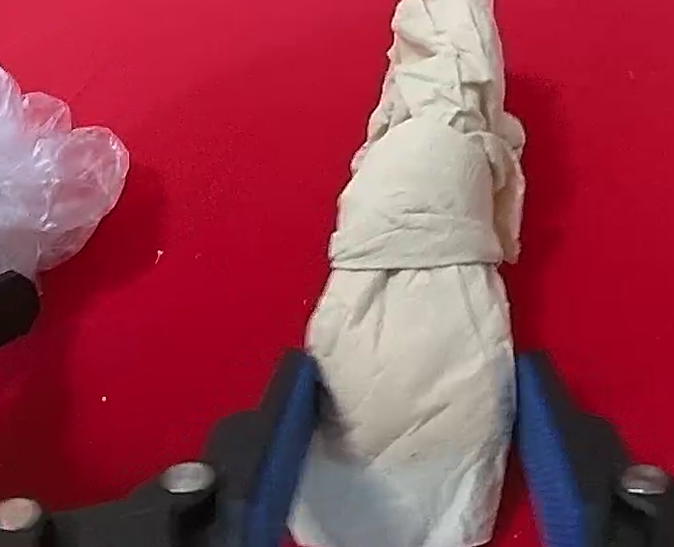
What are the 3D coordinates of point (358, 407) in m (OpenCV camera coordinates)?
(0.004, 0.026, 0.111)

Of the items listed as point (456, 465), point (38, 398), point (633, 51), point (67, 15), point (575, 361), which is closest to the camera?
point (456, 465)

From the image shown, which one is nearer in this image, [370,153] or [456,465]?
[456,465]

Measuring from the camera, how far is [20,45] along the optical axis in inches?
10.87

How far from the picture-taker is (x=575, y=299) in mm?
137

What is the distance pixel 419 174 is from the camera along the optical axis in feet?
0.390

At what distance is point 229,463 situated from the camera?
8.5cm

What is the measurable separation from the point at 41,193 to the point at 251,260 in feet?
0.211

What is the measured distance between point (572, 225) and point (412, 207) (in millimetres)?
57

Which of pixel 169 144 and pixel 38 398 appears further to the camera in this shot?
pixel 169 144

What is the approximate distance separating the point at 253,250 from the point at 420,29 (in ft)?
0.246

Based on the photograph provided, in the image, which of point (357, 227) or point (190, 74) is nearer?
point (357, 227)

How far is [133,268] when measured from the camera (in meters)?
0.170

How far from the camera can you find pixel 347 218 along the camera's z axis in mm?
125

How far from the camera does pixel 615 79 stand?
6.92 inches

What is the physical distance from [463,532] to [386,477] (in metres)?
0.019

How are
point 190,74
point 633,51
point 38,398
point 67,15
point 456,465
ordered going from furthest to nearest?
point 67,15 → point 190,74 → point 633,51 → point 38,398 → point 456,465

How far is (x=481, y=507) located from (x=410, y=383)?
0.094 ft

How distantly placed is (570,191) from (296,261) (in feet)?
0.257

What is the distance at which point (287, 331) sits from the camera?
0.486 feet

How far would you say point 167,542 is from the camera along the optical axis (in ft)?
0.221

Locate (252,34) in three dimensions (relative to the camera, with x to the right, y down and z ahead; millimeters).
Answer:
(-37, -97, 227)

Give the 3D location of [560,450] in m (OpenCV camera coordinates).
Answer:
(0.033, 0.028, 0.083)
